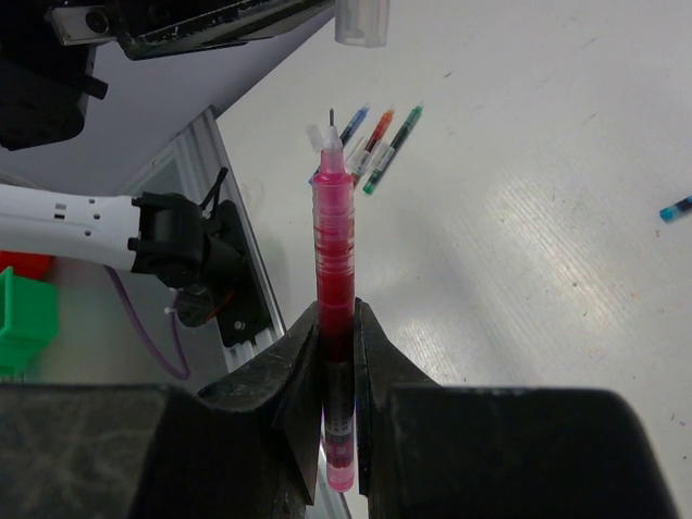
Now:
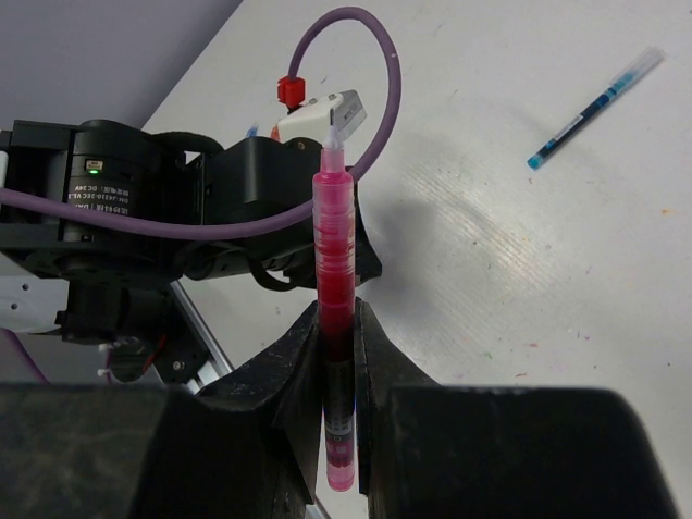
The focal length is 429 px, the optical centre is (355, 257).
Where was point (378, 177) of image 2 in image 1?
[481, 189]
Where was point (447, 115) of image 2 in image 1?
[577, 140]
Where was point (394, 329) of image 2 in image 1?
[462, 351]
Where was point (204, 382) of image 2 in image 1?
[256, 349]
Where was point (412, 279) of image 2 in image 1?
[495, 304]
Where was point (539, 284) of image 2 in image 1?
[638, 348]
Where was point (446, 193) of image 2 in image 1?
[555, 223]
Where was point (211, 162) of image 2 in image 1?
moved
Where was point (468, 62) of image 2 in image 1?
[616, 86]
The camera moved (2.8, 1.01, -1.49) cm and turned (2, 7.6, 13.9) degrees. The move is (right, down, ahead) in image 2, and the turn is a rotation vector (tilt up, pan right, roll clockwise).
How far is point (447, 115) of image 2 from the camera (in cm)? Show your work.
In image 1: (577, 140)
Lens distortion: small
With the camera's turn undone = (577, 140) rotated by (-2, -7.6, -13.9) degrees = (478, 121)
Disparity in x = 478 - 447 = 31 px
Pixels from centre = 478 - 355 = 123 px
Depth = (focal length × move right - pixels from centre × move ahead) / disparity = (429 × 2.8 - 123 × (-1.49)) / 31 = (1201.2 - (-183.27)) / 31 = 1384.47 / 31 = 44.7 cm
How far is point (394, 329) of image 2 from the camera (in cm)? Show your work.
In image 1: (462, 351)
Lens distortion: small
With the camera's turn undone = (462, 351) rotated by (-2, -7.6, -13.9) degrees = (425, 343)
Disparity in x = 425 - 394 = 31 px
Pixels from centre = 425 - 355 = 70 px
Depth = (focal length × move right - pixels from centre × move ahead) / disparity = (429 × 2.8 - 70 × (-1.49)) / 31 = (1201.2 - (-104.3)) / 31 = 1305.5 / 31 = 42.1 cm
